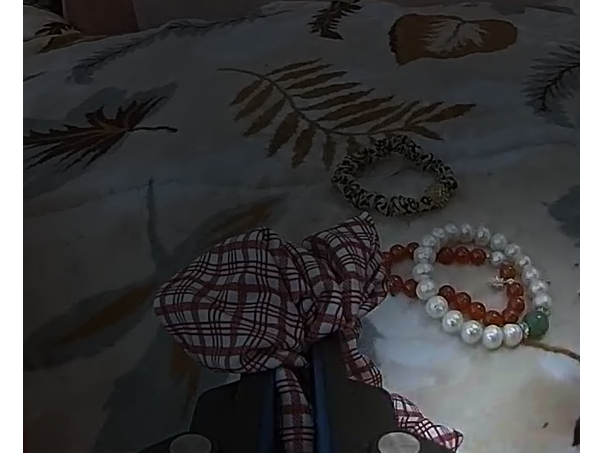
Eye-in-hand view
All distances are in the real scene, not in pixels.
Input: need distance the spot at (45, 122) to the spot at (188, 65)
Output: around 128 mm
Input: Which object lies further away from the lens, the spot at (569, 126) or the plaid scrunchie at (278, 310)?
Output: the spot at (569, 126)
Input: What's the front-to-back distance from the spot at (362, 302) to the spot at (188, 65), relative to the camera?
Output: around 293 mm
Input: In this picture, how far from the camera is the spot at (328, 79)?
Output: around 382 mm
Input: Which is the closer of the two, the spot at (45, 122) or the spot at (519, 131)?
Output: the spot at (519, 131)
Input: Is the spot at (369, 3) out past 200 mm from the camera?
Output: yep
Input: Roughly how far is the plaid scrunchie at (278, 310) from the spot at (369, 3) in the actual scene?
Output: around 498 mm
